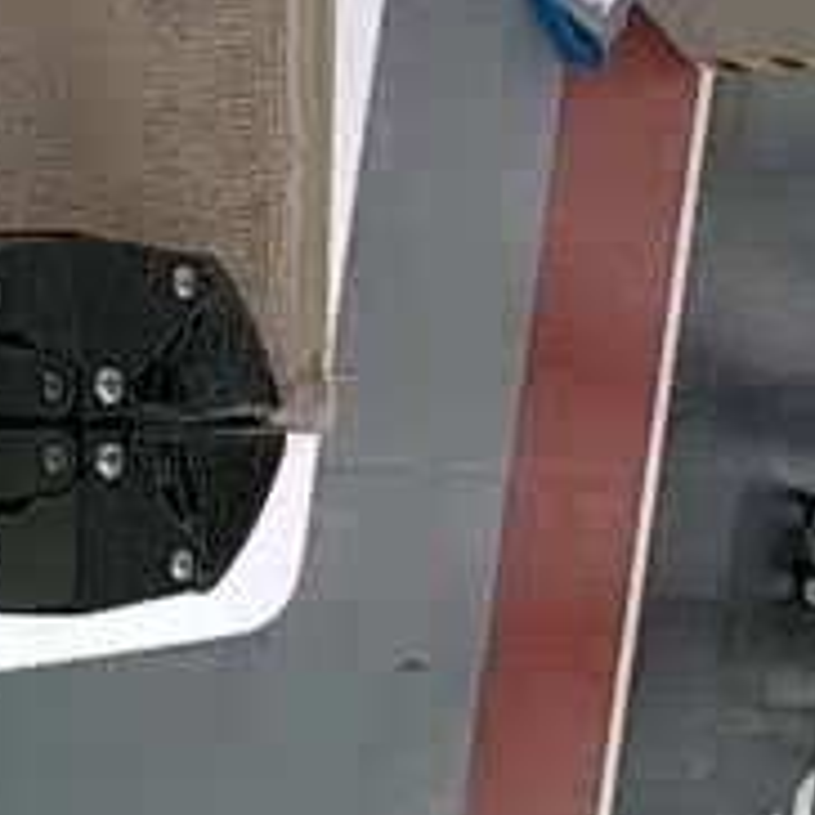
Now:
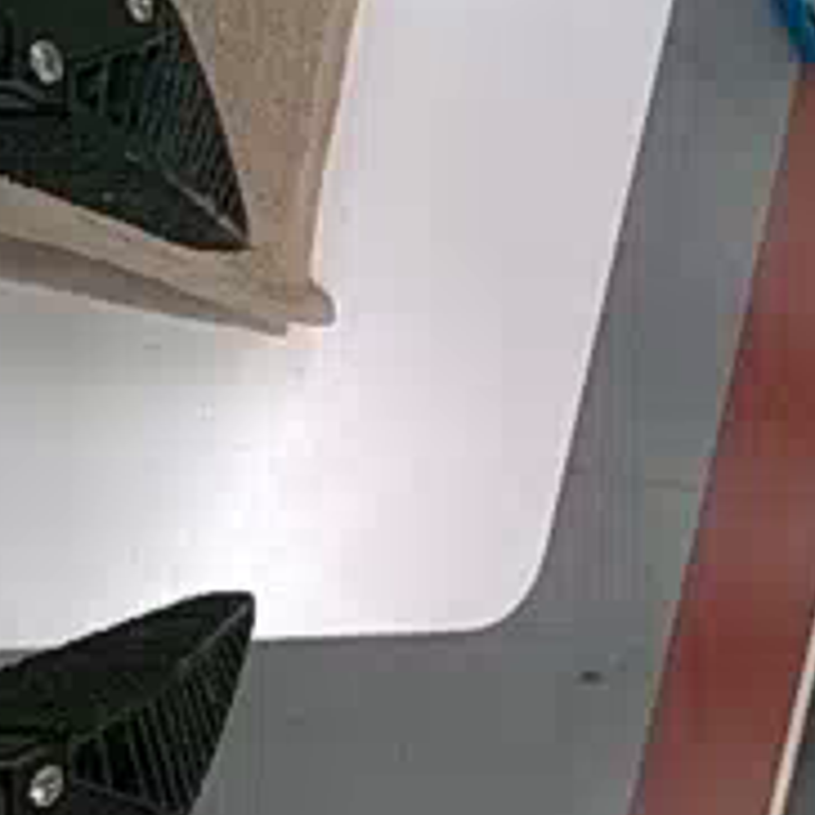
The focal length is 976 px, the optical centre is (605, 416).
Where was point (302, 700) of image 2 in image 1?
[117, 725]
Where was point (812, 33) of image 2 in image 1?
[571, 36]
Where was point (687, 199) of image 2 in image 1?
[464, 202]
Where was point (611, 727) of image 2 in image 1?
[438, 711]
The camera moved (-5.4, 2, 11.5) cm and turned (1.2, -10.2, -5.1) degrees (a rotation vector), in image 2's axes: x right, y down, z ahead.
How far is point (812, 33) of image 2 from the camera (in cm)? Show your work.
Match in image 1: (571, 36)
Lens distortion: small
With the camera's turn undone = (571, 36) rotated by (-1.2, 10.2, 5.1) degrees = (778, 61)
Shift in x = 778 − 812 = -34 px
Pixels from centre = 778 − 605 = 173 px
Depth = (focal length × move right − pixels from centre × move ahead) ÷ shift = (976 × (-5.4) − 173 × 11.5) ÷ (-34) = (-5270.4 − 1989.5) ÷ (-34) = -7259.9 ÷ (-34) = 213.5 cm
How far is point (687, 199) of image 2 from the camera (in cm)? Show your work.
Match in image 1: (464, 202)
Lens distortion: small
With the camera's turn undone = (464, 202) rotated by (-1.2, 10.2, 5.1) degrees = (657, 221)
Shift in x = 657 − 687 = -30 px
Pixels from centre = 657 − 605 = 52 px
Depth = (focal length × move right − pixels from centre × move ahead) ÷ shift = (976 × (-5.4) − 52 × 11.5) ÷ (-30) = (-5270.4 − 598) ÷ (-30) = -5868.4 ÷ (-30) = 195.6 cm
